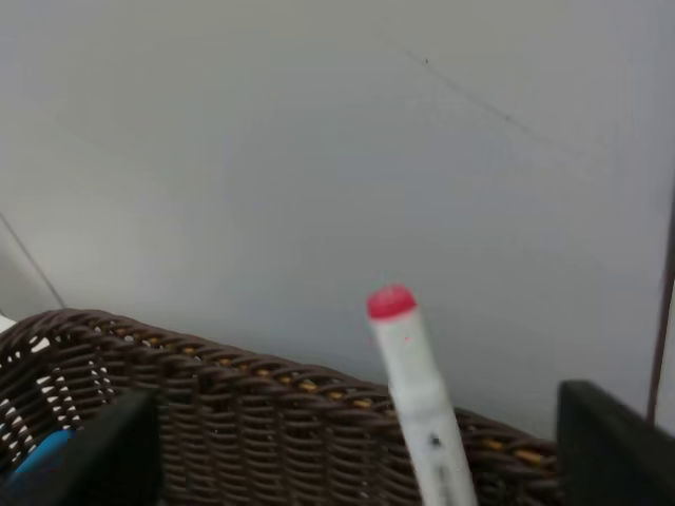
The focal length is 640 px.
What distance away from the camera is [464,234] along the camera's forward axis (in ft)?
0.877

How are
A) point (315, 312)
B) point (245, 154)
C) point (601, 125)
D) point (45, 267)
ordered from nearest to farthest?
1. point (601, 125)
2. point (245, 154)
3. point (315, 312)
4. point (45, 267)

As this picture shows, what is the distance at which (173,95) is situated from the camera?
299 millimetres

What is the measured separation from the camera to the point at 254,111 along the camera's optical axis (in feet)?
0.921

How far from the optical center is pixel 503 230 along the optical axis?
0.257 metres

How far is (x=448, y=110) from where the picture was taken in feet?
0.773

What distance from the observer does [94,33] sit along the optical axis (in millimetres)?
299

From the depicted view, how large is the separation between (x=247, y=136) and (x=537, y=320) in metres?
0.152

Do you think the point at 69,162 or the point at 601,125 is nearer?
the point at 601,125

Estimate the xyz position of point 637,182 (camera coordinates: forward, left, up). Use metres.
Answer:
(0.219, -0.100, 0.024)

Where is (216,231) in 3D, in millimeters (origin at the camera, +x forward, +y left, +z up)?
(346, 66, 12)

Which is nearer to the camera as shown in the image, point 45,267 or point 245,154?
point 245,154

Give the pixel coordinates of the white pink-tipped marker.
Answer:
(416,390)

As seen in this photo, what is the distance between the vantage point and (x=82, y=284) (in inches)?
17.87

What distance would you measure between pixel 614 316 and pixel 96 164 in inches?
10.89

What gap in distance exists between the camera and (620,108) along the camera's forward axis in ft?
0.677

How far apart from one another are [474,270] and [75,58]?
216 millimetres

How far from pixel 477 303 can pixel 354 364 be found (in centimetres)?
9.6
